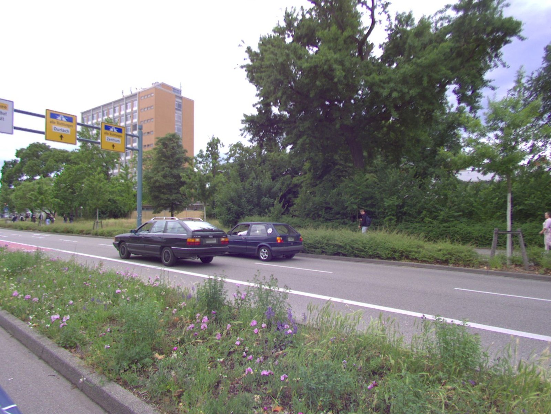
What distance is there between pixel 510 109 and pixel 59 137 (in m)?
21.2

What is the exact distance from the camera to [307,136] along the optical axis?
835 inches

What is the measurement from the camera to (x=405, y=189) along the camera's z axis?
18.5m

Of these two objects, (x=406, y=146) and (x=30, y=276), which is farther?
(x=406, y=146)

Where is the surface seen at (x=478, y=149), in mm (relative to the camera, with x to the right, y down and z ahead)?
(6108, -1689, 10808)

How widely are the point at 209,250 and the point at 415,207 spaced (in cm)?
1302

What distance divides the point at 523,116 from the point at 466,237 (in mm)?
7303

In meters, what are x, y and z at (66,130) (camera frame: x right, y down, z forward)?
(-12.36, -4.40, 19.62)

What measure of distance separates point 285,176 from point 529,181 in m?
24.3

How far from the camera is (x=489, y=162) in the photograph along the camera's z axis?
11469 millimetres

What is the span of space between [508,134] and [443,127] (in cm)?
3200

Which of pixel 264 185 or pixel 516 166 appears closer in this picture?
pixel 516 166

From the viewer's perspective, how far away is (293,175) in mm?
36097

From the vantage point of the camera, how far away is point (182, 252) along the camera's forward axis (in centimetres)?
967

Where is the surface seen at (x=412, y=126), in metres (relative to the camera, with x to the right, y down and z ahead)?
(8.54, -4.87, 22.07)

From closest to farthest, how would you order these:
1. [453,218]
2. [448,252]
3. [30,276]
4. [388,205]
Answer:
1. [30,276]
2. [448,252]
3. [453,218]
4. [388,205]

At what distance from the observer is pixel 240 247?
9799mm

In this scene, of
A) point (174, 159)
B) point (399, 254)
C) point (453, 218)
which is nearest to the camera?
point (399, 254)

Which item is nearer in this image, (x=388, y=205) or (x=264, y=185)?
(x=388, y=205)

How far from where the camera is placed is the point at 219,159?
44.6m

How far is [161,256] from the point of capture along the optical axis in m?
10.2

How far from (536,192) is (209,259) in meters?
15.2

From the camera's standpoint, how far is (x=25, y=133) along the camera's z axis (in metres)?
17.7
